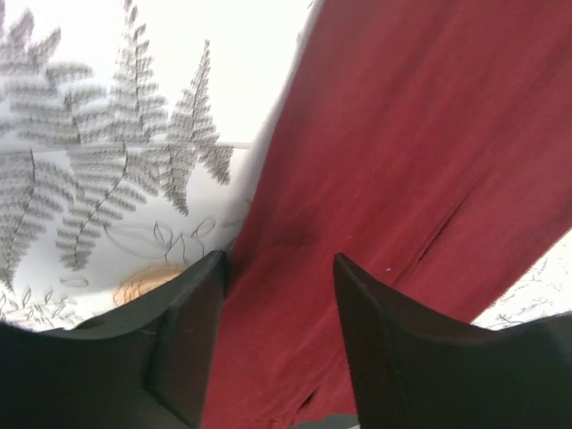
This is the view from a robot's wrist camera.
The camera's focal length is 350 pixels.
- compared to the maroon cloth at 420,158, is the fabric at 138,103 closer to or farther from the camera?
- Closer.
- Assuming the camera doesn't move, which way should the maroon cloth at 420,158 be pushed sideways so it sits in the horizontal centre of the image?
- Left.
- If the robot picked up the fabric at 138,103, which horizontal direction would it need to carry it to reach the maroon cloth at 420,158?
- Right.
